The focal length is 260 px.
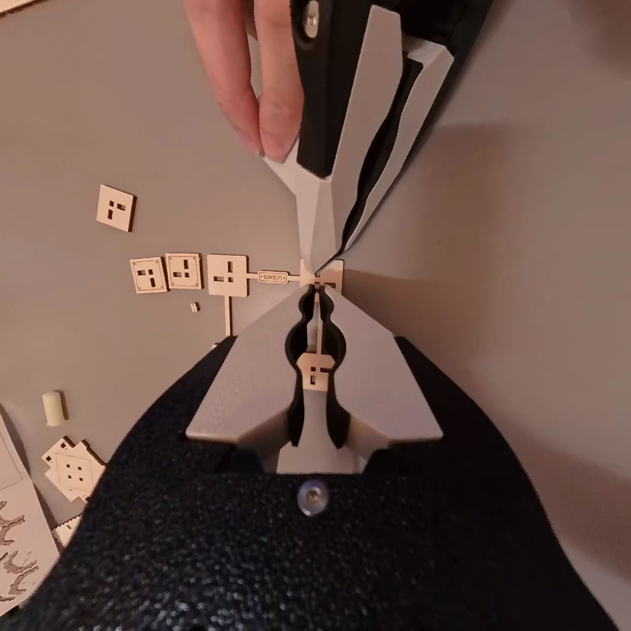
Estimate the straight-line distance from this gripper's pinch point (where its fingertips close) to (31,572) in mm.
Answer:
345

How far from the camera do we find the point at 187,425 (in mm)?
67

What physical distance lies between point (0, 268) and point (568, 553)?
439mm

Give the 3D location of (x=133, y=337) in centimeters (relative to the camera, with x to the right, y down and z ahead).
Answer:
(-12.9, 1.6, 18.8)

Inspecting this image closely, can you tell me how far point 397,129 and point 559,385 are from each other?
6.51 inches

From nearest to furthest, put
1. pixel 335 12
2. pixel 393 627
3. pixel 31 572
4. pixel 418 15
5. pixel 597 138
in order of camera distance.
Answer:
1. pixel 393 627
2. pixel 335 12
3. pixel 418 15
4. pixel 597 138
5. pixel 31 572

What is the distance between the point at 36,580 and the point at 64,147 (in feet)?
1.145

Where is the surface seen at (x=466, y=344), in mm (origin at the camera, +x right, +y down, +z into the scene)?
(89, 17, 157)

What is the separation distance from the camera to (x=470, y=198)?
0.460ft

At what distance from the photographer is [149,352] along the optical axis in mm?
189

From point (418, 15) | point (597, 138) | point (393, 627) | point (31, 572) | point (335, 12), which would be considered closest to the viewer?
point (393, 627)

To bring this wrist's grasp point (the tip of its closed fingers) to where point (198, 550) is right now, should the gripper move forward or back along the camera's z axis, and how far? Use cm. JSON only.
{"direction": "back", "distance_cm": 10.9}

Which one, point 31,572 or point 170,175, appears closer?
point 170,175

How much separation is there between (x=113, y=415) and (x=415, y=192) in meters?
0.263

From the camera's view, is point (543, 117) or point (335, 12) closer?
point (335, 12)

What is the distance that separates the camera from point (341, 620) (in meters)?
0.037

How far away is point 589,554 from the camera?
0.173 meters

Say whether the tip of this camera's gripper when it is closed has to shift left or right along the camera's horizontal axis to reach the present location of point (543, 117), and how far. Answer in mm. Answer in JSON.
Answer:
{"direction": "right", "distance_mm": 110}

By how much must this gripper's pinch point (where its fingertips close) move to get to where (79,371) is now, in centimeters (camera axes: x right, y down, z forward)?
(-17.9, 5.7, 4.8)

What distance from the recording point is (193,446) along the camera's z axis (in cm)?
6.3

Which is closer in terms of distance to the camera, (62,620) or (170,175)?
(62,620)

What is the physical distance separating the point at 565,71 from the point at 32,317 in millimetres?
353

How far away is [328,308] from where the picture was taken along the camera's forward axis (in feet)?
0.385

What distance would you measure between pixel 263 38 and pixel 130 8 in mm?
134

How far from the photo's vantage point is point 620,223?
0.436ft

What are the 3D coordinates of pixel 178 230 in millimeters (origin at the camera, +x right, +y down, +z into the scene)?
(-86, -53, 166)

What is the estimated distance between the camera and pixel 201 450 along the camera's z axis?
2.43 inches
